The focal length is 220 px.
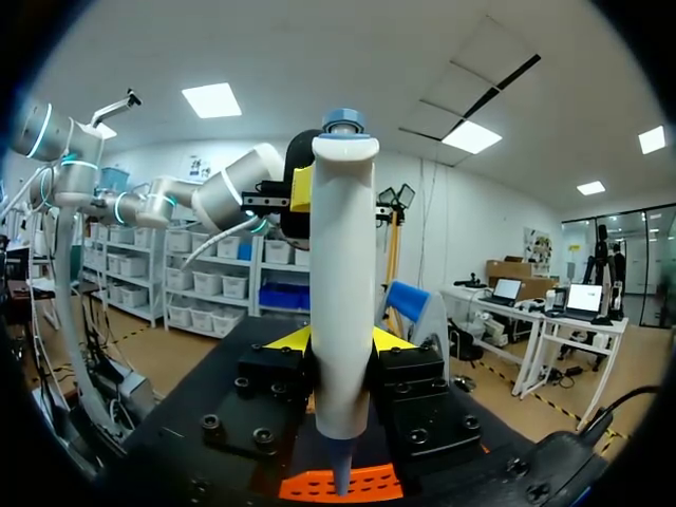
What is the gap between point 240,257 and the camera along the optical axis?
216.7cm

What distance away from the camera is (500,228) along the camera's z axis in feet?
10.371

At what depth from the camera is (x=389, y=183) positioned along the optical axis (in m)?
2.902

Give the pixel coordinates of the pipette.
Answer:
(343, 275)

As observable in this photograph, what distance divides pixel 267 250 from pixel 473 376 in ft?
8.054

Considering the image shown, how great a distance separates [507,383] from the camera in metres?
1.346

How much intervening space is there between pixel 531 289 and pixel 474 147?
215.5cm

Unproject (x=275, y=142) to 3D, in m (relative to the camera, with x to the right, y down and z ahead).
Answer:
(-0.929, -1.443, 2.732)

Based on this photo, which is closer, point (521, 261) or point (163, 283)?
point (163, 283)

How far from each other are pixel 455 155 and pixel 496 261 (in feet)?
5.582

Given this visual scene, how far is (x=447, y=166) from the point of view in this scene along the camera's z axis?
3.063 m

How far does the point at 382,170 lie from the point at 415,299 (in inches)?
107.64

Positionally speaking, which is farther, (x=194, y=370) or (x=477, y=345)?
(x=477, y=345)

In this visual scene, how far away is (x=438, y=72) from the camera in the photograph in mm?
1304

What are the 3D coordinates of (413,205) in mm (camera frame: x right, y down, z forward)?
(973, -571, 2924)

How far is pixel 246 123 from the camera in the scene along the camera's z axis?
233.6 cm

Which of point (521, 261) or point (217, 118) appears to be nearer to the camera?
point (217, 118)

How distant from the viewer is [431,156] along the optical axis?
9.535ft
